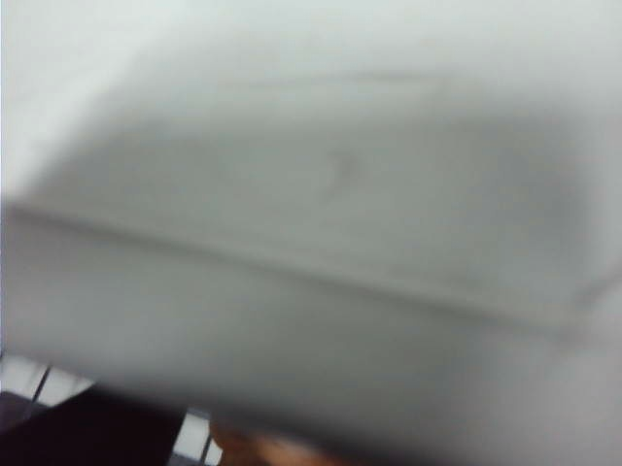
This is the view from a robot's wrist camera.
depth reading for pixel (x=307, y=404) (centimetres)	15
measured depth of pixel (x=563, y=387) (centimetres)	16
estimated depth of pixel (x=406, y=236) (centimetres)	20
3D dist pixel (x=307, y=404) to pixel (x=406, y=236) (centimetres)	9
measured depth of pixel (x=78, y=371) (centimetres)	15
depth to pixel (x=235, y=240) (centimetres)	19
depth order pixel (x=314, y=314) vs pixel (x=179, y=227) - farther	pixel (x=179, y=227)
